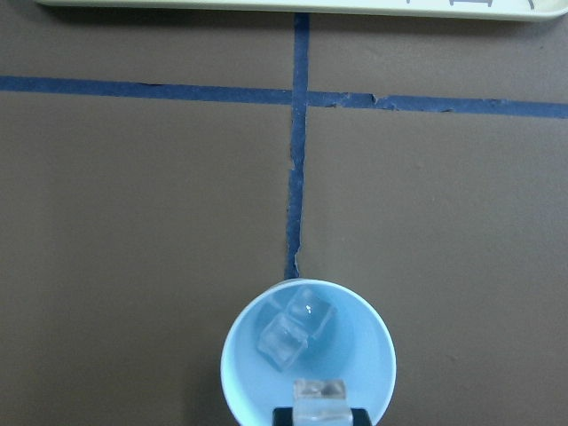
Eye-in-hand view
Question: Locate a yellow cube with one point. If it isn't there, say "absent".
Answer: absent

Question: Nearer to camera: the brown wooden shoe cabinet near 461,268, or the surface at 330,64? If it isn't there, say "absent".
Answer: absent

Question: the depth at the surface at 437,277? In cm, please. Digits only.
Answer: 26.5

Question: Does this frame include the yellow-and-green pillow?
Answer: No

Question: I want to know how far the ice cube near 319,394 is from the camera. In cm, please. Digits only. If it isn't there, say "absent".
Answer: 14.9

